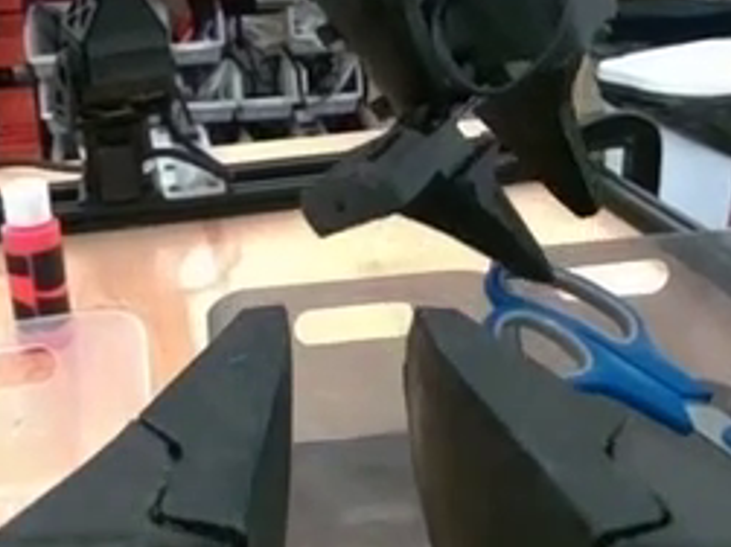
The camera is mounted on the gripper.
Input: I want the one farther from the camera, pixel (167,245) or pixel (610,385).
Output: Pixel (167,245).
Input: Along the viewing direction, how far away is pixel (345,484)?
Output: ~0.46 m.
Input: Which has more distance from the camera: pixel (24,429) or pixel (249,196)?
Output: Pixel (249,196).
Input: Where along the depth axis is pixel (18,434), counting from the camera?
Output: ~0.49 m.
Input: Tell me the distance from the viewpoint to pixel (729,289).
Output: ~0.48 m.
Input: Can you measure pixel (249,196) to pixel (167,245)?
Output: ~0.09 m.
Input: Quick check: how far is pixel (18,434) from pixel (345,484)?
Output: ~0.17 m.
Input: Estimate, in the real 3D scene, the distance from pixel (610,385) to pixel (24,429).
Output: ~0.30 m.
